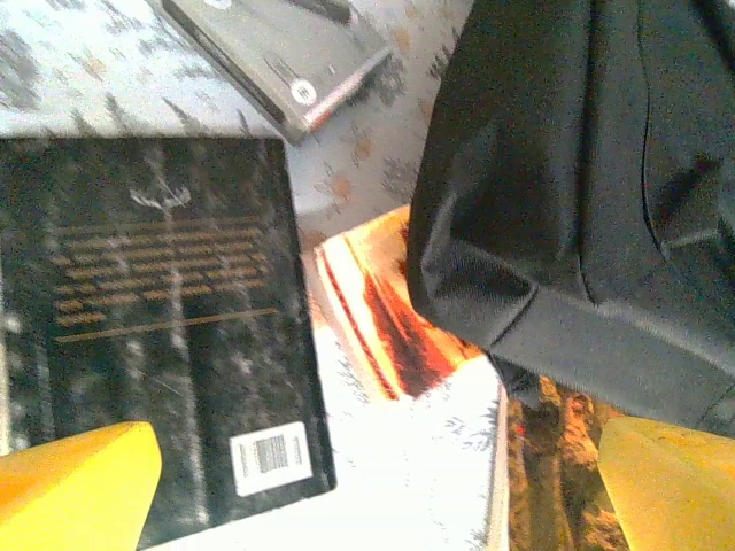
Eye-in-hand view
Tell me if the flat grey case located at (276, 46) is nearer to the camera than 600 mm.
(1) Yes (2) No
(1) Yes
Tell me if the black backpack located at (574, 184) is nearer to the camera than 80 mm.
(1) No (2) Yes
(1) No
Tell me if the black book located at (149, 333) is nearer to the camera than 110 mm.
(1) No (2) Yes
(1) No
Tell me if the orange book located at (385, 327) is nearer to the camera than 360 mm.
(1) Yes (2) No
(1) Yes
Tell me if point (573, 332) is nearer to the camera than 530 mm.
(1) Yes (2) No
(1) Yes
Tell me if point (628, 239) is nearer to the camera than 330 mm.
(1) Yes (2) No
(1) Yes
